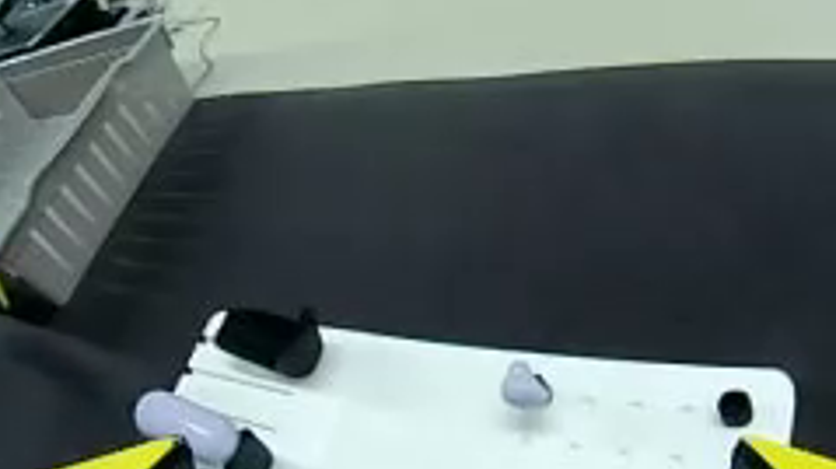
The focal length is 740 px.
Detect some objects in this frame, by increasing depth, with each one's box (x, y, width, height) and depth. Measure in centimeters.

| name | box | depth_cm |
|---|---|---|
| grey plastic peg | [500, 360, 53, 50] | 26.2 |
| black plastic part | [213, 308, 109, 70] | 32.2 |

